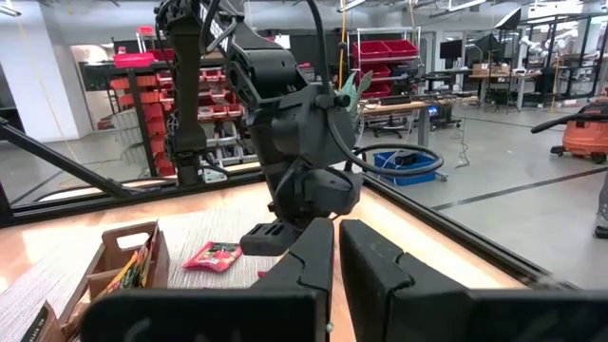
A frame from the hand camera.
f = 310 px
> For this image, determine the depth of pixel 528,207.
Options: 574 centimetres | 882 centimetres | 374 centimetres | 244 centimetres
244 centimetres
> Quick one: pixel 307,150 nearer the lens than pixel 93,273?
Options: No | Yes
Yes
> Along the viewing direction, how far away is pixel 30,20?
Options: 794 centimetres | 438 centimetres
438 centimetres
> Can you estimate how far pixel 528,207 is from pixel 65,244?
Options: 807 centimetres | 291 centimetres | 485 centimetres
291 centimetres
> ok so pixel 553,85 and pixel 65,244, which one is further away from the camera in this shot
Options: pixel 553,85 | pixel 65,244
pixel 553,85
> Give me the direct distance from pixel 30,20 to pixel 307,150.
Options: 609 centimetres | 388 centimetres
609 centimetres
> So how far away from us is pixel 571,246 in this picture?
Options: 650 centimetres | 104 centimetres | 353 centimetres | 192 centimetres
192 centimetres
